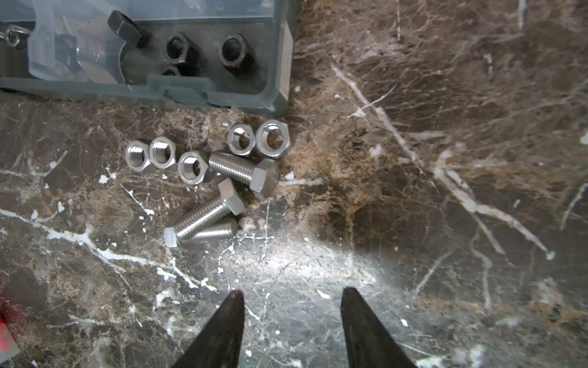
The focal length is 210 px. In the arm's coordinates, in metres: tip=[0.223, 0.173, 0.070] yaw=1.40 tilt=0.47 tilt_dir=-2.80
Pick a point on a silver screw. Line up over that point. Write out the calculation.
Silver screw: at (223, 230)
Where the gripper would land: (312, 249)
Gap right in the image ≈ -0.063 m
Gap up in the image ≈ 0.014 m
Image right, in the arm's axes = (cos(yaw), sin(yaw)) = (cos(1.40), sin(1.40)) = (0.170, 0.985)
Image up, in the arm's axes = (-sin(yaw), cos(yaw)) = (-0.985, 0.170)
Move = gap right * image right + gap up * image up = -0.063 * (0.170, 0.985) + 0.014 * (-0.985, 0.170) = (-0.025, -0.060) m
Target = tip + move = (0.223, 0.173) + (-0.025, -0.060) = (0.198, 0.113) m
Length of the move = sqrt((-0.025)^2 + (-0.060)^2) = 0.065 m
Already lined up (within 0.02 m)? 0.065 >= 0.02, so no
